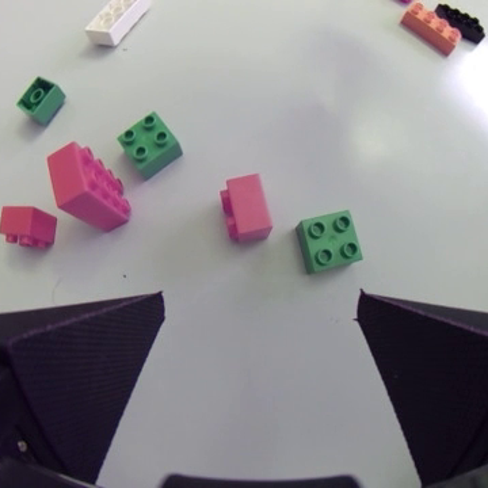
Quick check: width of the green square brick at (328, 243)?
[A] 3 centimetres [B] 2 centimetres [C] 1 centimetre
A
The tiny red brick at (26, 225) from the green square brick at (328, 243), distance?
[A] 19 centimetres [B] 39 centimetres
A
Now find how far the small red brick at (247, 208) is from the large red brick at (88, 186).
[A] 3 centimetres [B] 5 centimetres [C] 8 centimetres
C
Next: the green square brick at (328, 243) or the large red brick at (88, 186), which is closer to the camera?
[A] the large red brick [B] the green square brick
A
